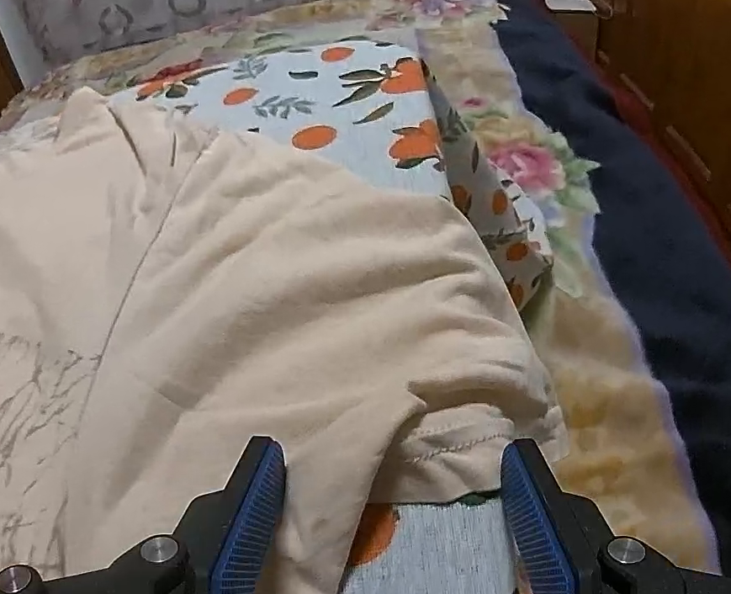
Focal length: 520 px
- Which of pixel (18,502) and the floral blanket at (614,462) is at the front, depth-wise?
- pixel (18,502)
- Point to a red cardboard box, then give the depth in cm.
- The camera can't see the red cardboard box from here.
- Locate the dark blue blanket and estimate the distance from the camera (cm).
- (690,284), 50.8 cm
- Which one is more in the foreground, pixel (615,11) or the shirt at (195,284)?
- the shirt at (195,284)
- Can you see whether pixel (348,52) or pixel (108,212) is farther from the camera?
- pixel (348,52)
